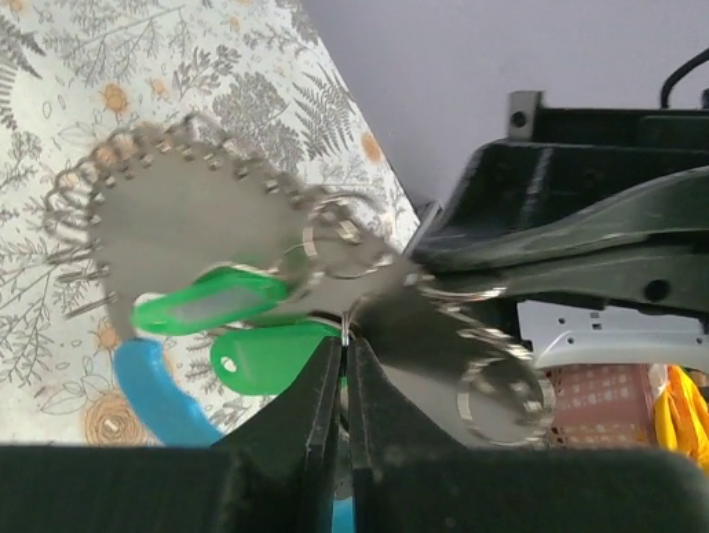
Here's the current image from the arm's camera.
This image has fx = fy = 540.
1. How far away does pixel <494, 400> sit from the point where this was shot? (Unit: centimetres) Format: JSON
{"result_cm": 13.0}
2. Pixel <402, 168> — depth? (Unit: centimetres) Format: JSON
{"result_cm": 78.8}
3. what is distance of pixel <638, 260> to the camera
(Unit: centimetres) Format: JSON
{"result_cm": 16.0}
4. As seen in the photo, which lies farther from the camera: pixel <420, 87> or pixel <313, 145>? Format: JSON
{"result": "pixel <420, 87>"}
